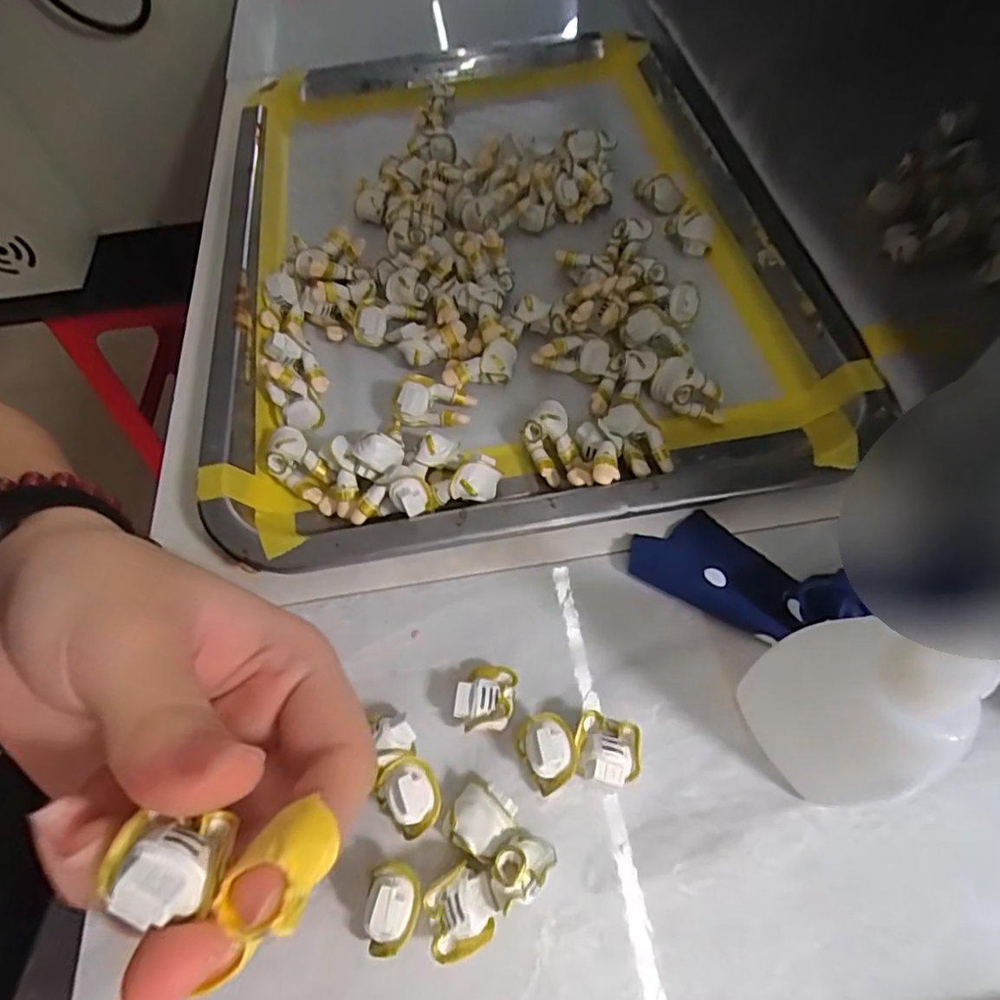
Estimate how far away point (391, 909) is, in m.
0.152
